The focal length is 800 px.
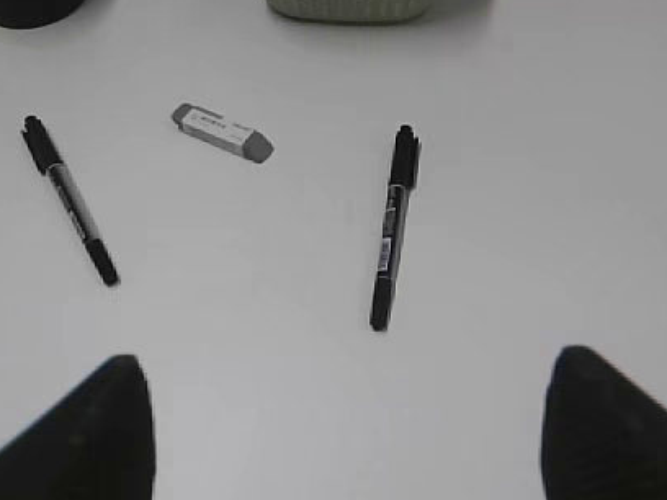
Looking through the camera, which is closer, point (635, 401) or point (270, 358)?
point (635, 401)

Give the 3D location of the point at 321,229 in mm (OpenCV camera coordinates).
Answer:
(-7, -11, 440)

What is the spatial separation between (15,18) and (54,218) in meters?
0.179

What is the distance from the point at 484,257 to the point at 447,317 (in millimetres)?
43

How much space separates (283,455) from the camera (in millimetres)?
364

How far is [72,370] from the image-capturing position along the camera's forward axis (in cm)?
39.6

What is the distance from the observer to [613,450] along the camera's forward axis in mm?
94

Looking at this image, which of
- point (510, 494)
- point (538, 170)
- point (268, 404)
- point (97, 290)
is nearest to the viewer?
point (510, 494)

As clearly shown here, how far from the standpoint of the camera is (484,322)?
0.399 metres

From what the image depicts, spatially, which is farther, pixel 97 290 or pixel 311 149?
pixel 311 149

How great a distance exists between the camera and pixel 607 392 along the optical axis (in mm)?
101

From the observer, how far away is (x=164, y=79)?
1.706 ft

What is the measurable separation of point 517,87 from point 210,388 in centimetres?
26.8

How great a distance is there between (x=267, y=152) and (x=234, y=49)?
0.325 feet

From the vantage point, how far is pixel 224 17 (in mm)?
555

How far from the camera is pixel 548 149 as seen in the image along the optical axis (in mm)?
467

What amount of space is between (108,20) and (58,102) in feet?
0.270

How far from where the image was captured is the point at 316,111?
0.496 meters

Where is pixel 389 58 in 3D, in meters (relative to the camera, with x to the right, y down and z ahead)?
(0.037, -0.125, 0.522)

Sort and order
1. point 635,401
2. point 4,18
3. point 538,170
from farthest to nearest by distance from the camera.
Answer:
point 4,18 > point 538,170 > point 635,401

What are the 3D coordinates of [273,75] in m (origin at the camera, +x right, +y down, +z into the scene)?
(-0.038, -0.112, 0.517)

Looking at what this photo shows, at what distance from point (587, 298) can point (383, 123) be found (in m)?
0.164

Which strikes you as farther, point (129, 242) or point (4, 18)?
point (4, 18)
